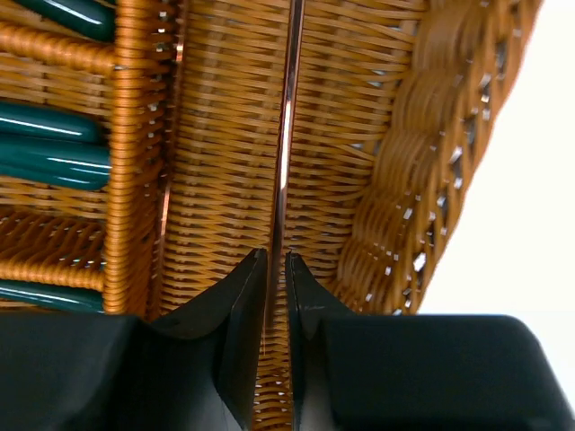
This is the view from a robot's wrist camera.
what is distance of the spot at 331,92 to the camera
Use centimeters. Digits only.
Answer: 16.8
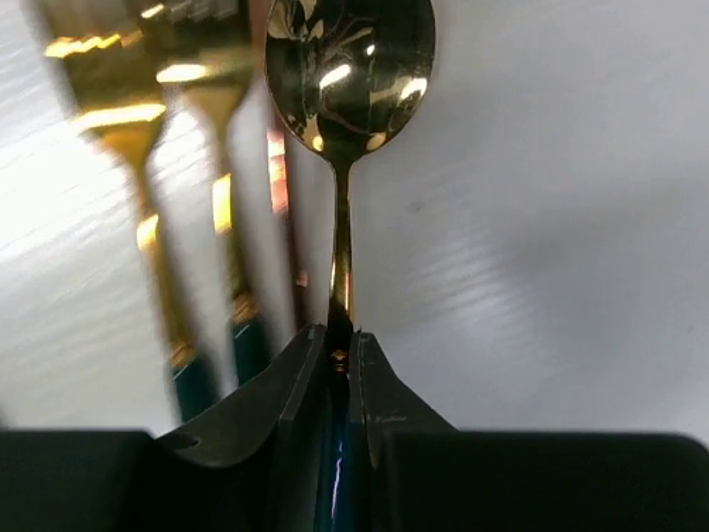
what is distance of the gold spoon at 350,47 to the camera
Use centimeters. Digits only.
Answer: 13.5
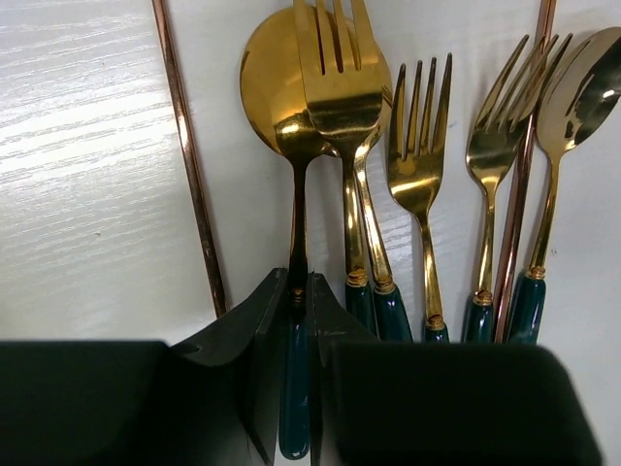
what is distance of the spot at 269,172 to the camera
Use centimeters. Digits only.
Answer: 13.8
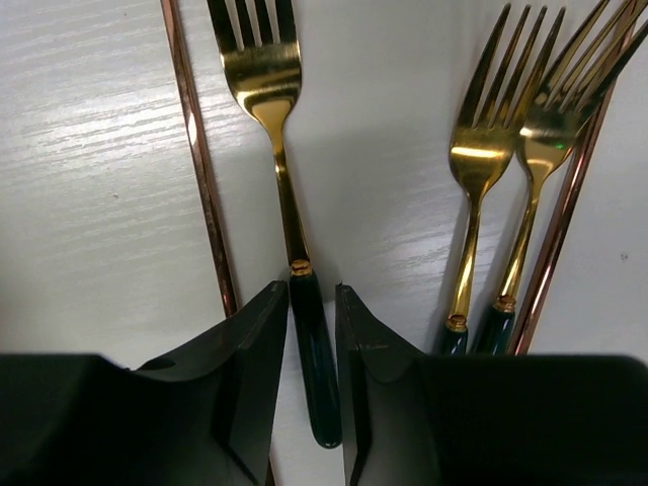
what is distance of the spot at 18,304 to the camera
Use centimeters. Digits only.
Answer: 14.4
